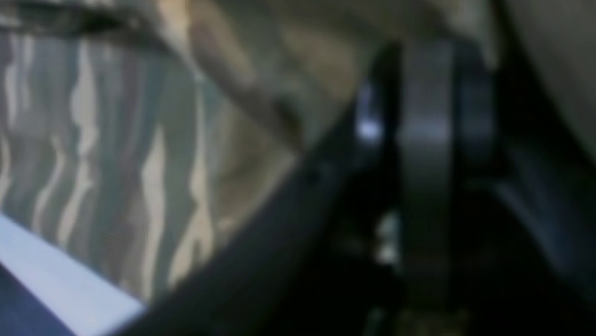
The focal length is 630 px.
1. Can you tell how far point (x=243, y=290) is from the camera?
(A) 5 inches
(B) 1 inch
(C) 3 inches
C
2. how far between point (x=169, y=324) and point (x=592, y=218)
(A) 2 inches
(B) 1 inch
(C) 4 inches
A
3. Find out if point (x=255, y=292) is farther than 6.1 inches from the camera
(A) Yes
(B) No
B
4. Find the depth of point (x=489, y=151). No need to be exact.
3 inches
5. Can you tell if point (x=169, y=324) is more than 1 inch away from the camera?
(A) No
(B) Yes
B
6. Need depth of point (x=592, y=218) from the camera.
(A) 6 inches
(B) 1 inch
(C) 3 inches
C
